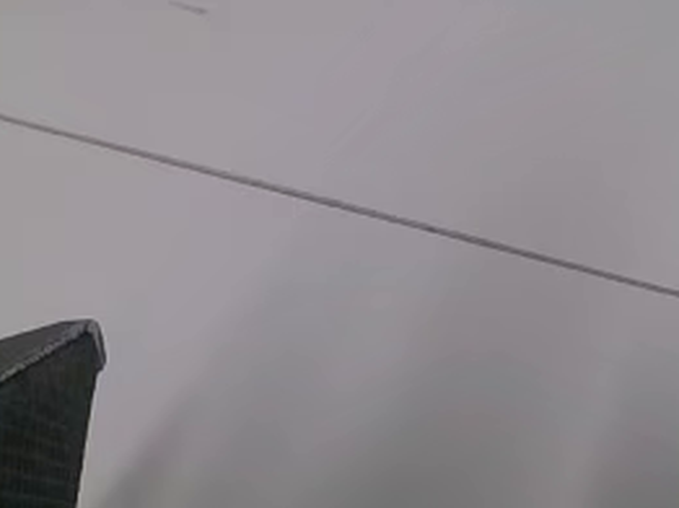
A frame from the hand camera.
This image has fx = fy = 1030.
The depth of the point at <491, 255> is 20.3 cm.
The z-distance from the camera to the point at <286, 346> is 18.5 cm.
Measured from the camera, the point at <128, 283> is 19.8 cm away.
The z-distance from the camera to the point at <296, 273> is 20.0 cm.
